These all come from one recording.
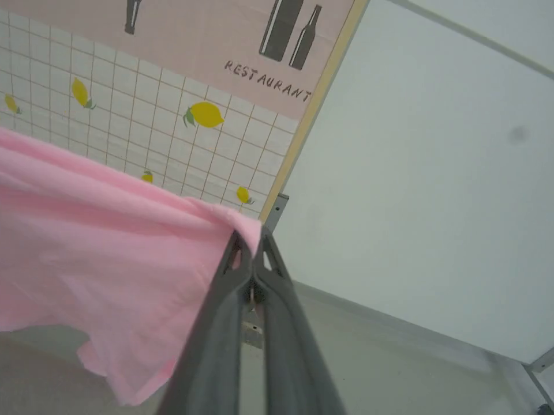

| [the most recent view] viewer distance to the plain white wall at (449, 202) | 83.2 cm |
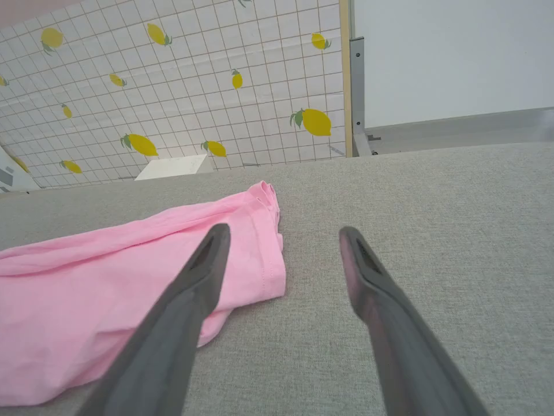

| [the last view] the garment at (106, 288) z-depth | 23.3 cm |
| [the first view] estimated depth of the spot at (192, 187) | 65.5 cm |
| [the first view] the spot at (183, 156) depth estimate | 62.2 cm |
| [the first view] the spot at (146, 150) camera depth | 61.9 cm |
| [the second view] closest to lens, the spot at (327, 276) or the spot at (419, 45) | the spot at (327, 276) |
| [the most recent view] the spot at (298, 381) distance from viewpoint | 17.6 cm |
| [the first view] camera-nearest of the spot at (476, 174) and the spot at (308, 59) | the spot at (308, 59) |
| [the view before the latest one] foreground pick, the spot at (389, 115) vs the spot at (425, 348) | the spot at (389, 115) |
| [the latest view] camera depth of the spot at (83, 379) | 19.2 cm |
